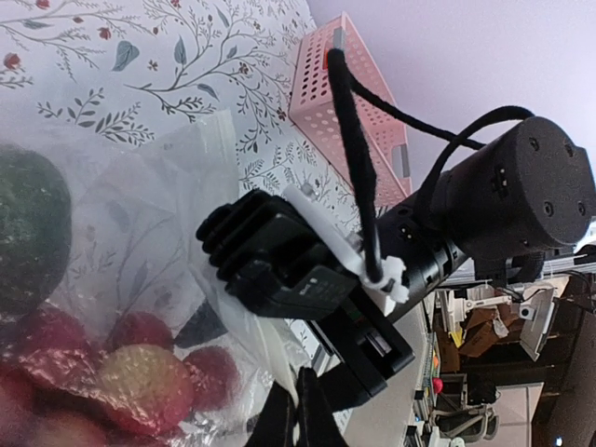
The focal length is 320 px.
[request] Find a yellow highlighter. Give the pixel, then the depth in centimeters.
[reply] Not in this picture.
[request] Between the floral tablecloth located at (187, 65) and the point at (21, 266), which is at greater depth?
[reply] The floral tablecloth located at (187, 65).
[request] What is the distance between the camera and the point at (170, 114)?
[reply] ~23.0 cm.
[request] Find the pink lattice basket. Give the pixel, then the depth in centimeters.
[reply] (321, 115), 36.8 cm
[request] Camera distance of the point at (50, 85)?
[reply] ~14.6 cm.
